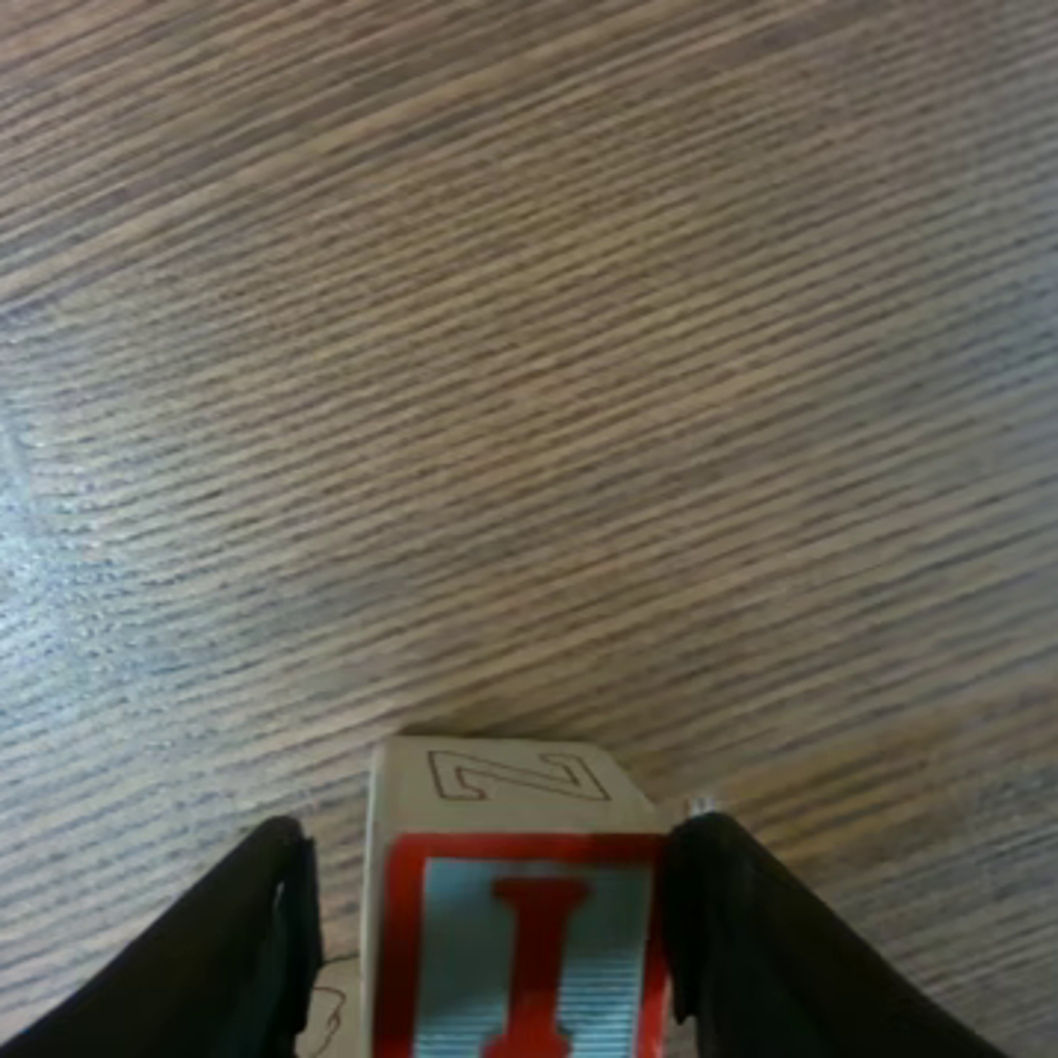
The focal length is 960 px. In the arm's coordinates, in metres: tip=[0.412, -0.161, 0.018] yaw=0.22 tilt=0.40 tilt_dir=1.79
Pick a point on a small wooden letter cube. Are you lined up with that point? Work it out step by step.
Small wooden letter cube: pixel (512, 834)
Going straight down, the gripper lands at: (496, 868)
Offset right in the image ≈ 0.002 m
Offset up in the image ≈ 0.007 m
Image right, in the arm's axes = (cos(yaw), sin(yaw)) = (cos(0.22), sin(0.22)) = (0.976, 0.218)
Image up, in the arm's axes = (-sin(yaw), cos(yaw)) = (-0.218, 0.976)
Move = offset right × image right + offset up × image up = 0.002 × (0.976, 0.218) + 0.007 × (-0.218, 0.976) = (0.000, 0.007) m
New position = tip + move = (0.412, -0.161) + (0.000, 0.007) = (0.412, -0.154) m
Distance to move = √(0.000² + 0.007²) = 0.007 m
Lined up (within 0.02 m)? 0.007 < 0.02, so yes
